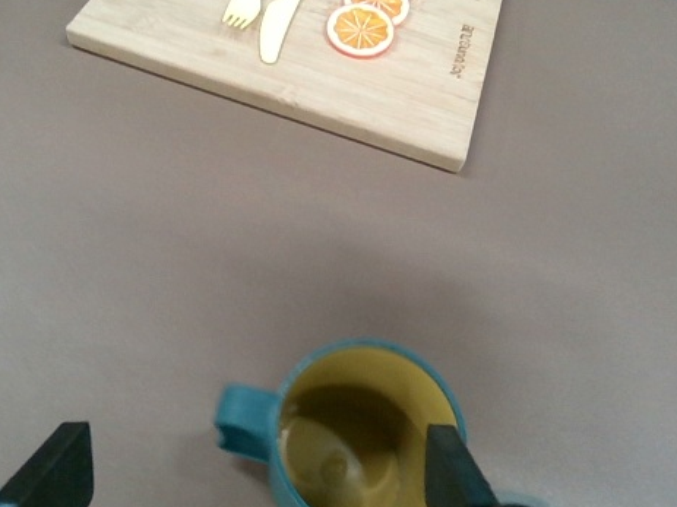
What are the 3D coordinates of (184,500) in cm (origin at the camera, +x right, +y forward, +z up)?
(-8.1, 29.4, -13.0)

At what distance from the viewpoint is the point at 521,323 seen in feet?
1.257

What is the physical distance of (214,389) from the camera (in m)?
0.325

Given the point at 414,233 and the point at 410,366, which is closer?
the point at 410,366

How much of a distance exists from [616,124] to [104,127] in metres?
0.417

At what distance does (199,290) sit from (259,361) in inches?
2.37

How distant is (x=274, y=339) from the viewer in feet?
1.138

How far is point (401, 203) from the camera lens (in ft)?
1.363

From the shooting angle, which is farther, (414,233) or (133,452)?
(414,233)

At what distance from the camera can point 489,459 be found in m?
0.334

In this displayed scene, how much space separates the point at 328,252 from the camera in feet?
1.261

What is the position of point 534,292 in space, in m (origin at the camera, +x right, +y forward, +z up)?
(0.132, 0.397, -0.027)

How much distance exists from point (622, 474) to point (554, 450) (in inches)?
1.60

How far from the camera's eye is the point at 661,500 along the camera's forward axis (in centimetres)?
34.1

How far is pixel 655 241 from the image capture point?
1.436ft

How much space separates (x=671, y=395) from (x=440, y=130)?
23.5 cm

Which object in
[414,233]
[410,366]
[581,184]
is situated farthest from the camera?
[581,184]
